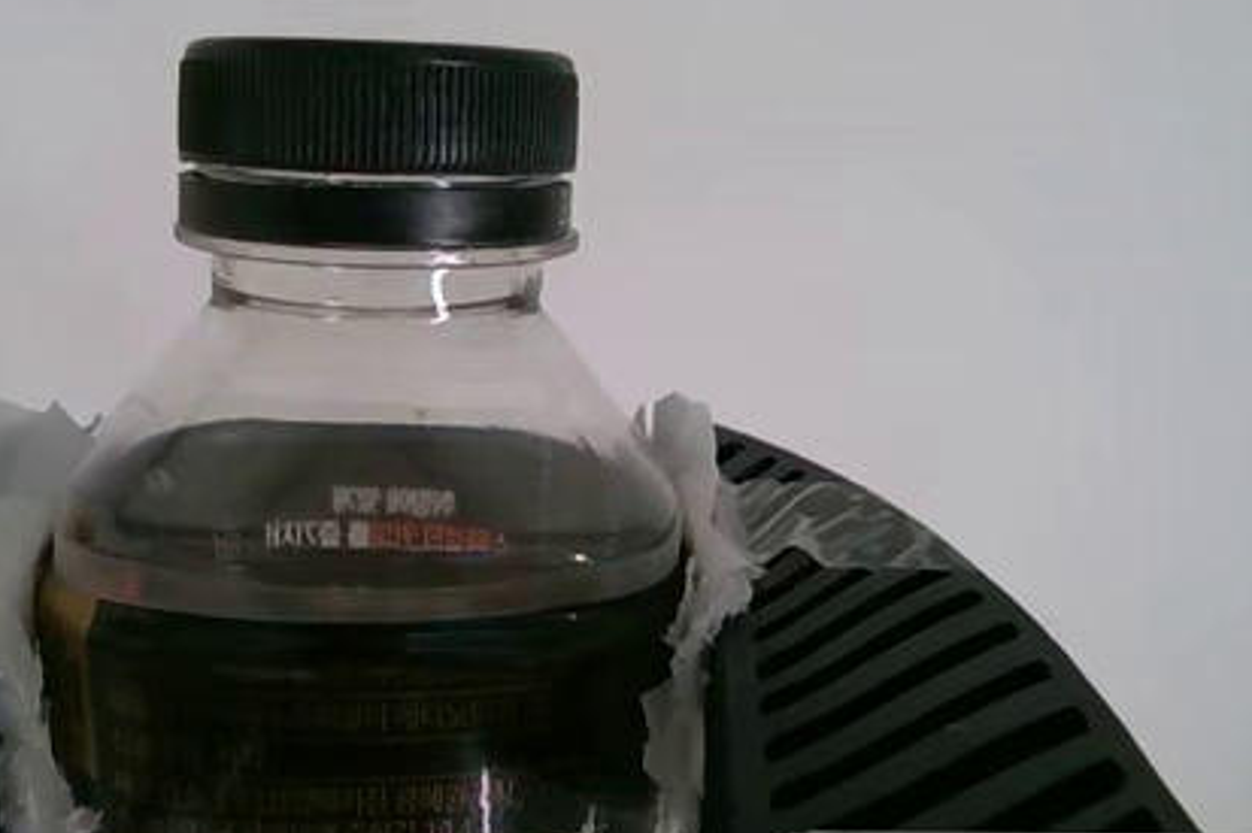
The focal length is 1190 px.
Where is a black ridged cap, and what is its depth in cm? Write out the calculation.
Location: (356, 116)
Edge pixels: (378, 43), (378, 246)
Size in the image = 246 - 43 = 203 px
Physical size ~ 1.6 cm
Depth = focal length * physical size / size in the image = 1190 * 1.6 / 203 = 9.4 cm
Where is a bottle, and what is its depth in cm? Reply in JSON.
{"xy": [365, 580], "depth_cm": 9.1}
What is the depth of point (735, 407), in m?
0.62
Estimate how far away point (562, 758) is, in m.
0.09
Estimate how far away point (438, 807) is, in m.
0.09
